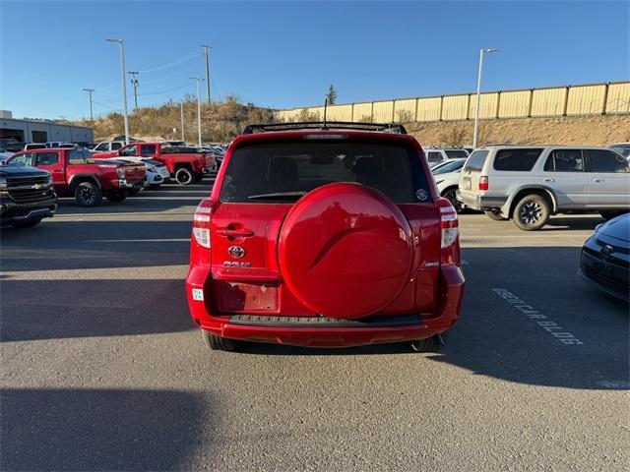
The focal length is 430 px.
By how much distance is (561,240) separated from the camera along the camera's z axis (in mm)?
8750

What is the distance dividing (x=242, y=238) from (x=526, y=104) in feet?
187

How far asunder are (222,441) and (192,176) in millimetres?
19811

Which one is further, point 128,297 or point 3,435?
point 128,297

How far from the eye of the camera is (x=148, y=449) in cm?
253

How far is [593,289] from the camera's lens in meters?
5.55

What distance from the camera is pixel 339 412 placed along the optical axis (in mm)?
2914

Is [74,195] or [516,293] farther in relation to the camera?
[74,195]

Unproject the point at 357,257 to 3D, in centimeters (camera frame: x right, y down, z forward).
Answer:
(26, 13, 265)

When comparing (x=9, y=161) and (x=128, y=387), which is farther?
(x=9, y=161)

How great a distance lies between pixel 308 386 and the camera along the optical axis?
3205 millimetres

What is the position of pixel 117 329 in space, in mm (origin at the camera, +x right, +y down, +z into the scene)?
(-1939, 923, 4246)

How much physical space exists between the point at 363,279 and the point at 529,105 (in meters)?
56.8

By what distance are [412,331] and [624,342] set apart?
8.11ft

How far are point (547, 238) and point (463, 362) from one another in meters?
6.52

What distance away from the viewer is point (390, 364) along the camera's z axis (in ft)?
11.6

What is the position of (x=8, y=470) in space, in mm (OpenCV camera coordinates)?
(-1689, 1293, 2381)

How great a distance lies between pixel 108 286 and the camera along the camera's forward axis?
5.59 m

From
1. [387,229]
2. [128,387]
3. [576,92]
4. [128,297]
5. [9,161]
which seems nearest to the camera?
[387,229]

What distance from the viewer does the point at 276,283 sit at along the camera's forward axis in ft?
9.52

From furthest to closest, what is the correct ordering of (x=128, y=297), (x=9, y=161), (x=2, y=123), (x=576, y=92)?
(x=2, y=123), (x=576, y=92), (x=9, y=161), (x=128, y=297)

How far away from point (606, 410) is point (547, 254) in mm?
5058

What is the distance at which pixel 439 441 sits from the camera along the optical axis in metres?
2.63
